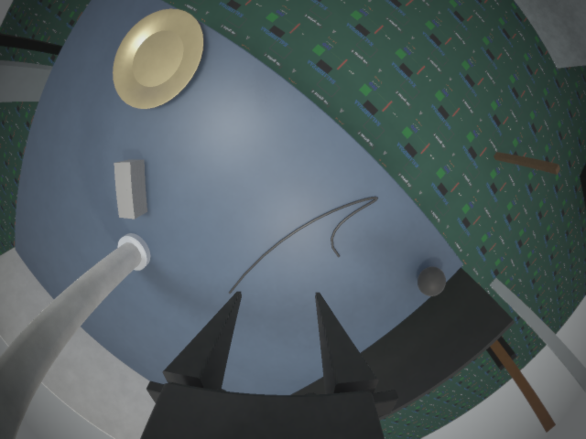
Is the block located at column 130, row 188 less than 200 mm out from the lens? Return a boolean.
False

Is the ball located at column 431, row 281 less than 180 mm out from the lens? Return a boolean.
False

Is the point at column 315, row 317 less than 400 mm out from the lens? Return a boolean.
False

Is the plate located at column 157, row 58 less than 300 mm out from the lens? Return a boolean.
False

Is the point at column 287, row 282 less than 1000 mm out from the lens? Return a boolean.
True

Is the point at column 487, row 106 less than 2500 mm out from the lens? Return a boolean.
True

